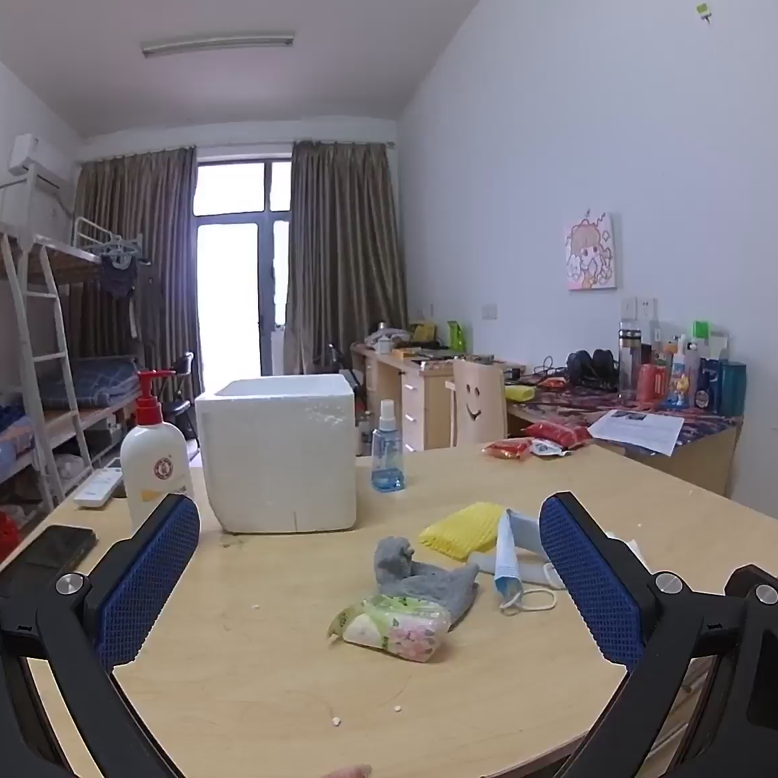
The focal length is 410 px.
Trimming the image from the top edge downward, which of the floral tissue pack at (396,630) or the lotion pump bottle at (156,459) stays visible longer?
the floral tissue pack

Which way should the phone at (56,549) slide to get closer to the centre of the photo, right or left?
right

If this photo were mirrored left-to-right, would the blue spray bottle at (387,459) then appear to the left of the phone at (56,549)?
yes

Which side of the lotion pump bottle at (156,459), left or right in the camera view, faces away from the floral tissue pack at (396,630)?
left

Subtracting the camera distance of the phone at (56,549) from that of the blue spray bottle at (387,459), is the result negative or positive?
positive

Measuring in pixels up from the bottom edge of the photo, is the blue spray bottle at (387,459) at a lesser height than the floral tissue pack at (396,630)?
no

